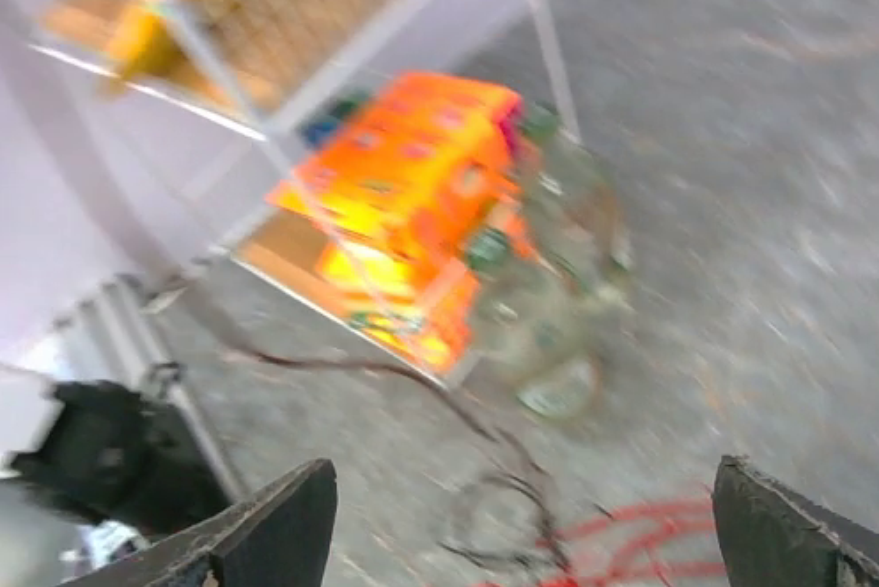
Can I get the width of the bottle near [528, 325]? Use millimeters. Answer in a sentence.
The bottle near [528, 325] has a width of 65 mm.
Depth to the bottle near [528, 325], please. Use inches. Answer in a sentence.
Measured from the camera, the bottle near [528, 325] is 15.4 in away.
